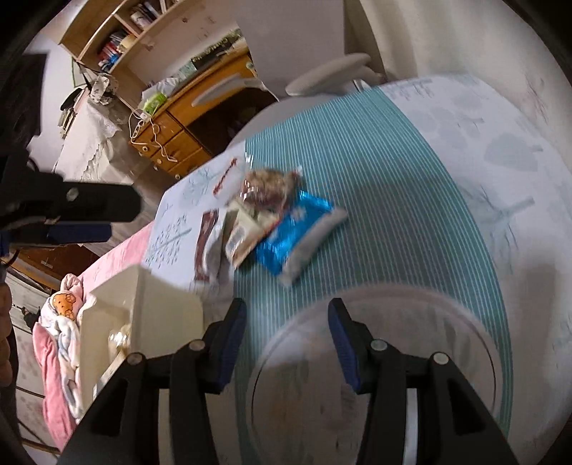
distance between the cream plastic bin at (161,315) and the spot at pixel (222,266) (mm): 88
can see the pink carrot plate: NO
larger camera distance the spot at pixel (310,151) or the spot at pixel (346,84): spot at pixel (346,84)
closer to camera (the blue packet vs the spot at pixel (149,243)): blue packet
